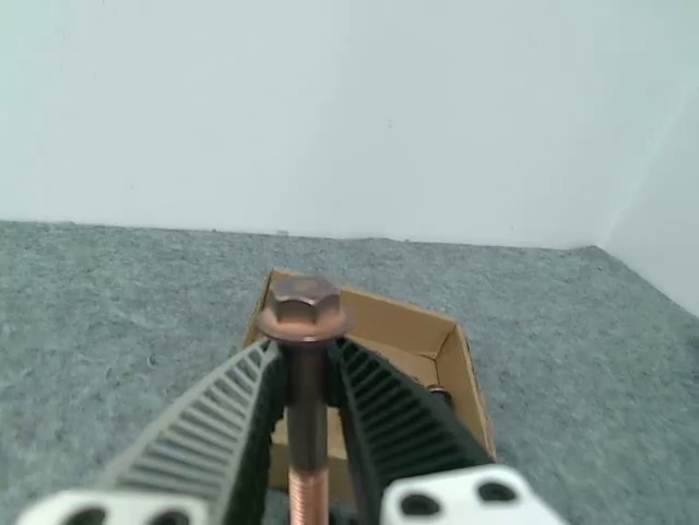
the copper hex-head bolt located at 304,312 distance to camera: 114 millimetres
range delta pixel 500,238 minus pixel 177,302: 302 millimetres
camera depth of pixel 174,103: 473 millimetres
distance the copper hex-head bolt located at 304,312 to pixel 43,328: 340 millimetres
